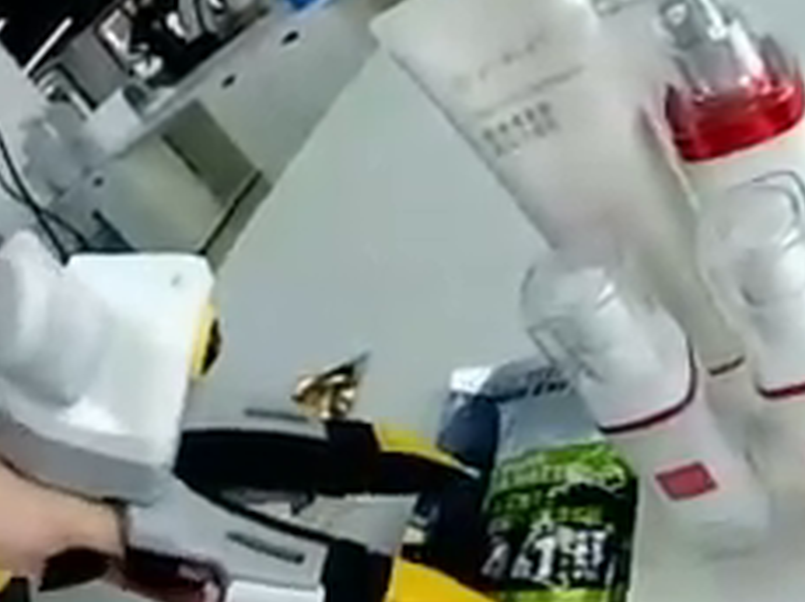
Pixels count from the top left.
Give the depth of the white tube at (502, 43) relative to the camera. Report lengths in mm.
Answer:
The depth is 191 mm.
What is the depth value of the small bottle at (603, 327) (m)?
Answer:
Roughly 0.167 m from the viewpoint.
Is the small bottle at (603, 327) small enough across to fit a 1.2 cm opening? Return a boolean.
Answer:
false
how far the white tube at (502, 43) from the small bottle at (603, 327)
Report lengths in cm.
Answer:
That's roughly 8.0 cm.
